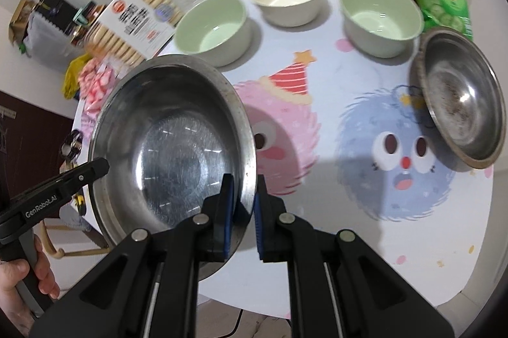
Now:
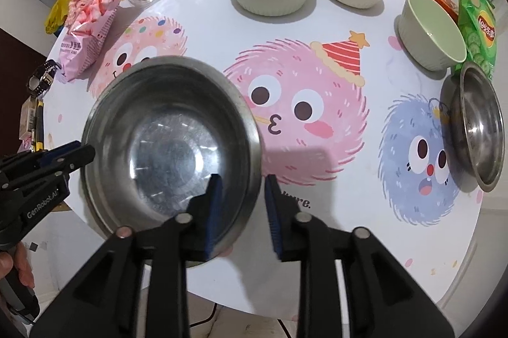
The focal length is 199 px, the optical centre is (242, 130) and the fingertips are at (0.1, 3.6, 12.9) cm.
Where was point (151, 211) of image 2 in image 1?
[159, 223]
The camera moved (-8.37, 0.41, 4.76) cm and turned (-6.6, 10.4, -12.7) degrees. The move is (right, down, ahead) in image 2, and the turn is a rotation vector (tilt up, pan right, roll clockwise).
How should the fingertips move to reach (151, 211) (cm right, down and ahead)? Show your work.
Same point in image 1: (159, 223)
Lens distortion: too large to triangulate
Depth ≈ 17.5 cm
Right of the camera ≈ -9.2 cm
Down from the camera ≈ 8.4 cm
From the fingertips = (right, down, depth) − fingertips = (-9.2, 8.4, 17.5) − (0.1, 3.6, 12.9) = (-9.3, 4.8, 4.6) cm
Would closing now pinch that exact spot? no
